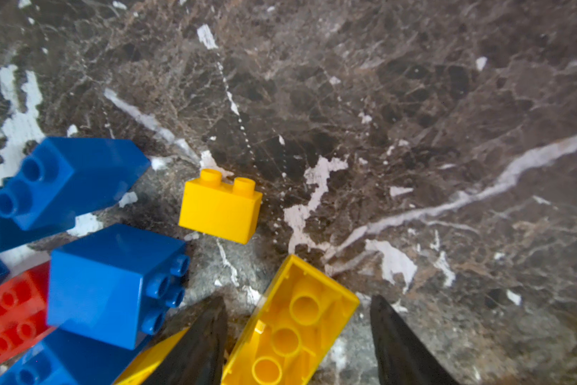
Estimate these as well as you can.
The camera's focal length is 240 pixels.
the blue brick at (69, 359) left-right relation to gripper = left
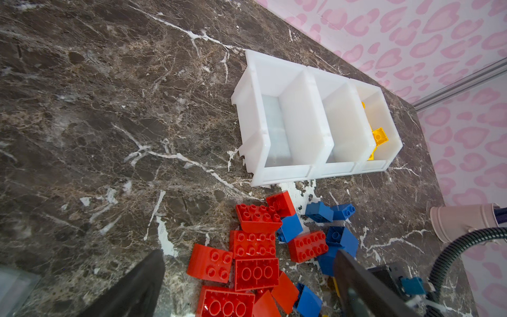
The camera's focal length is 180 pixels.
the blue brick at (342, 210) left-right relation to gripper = right
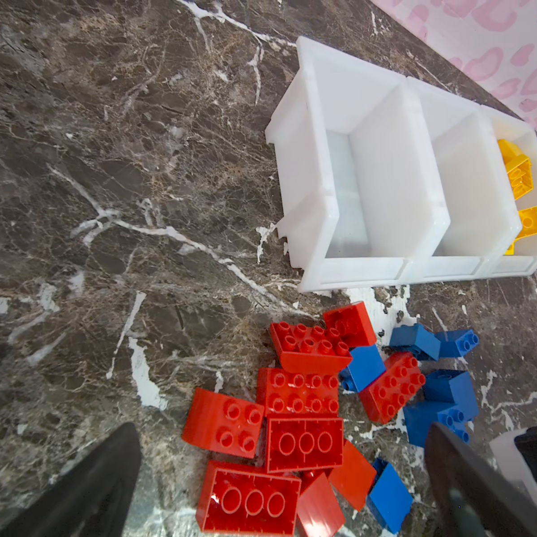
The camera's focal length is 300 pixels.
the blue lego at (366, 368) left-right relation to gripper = right
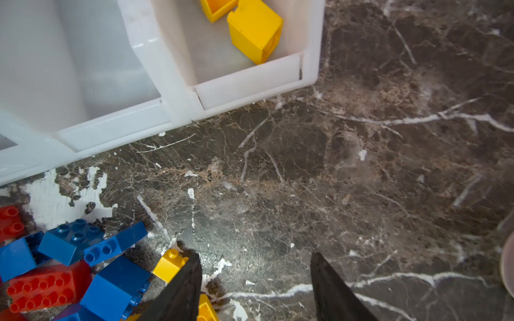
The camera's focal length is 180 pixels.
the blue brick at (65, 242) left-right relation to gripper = left
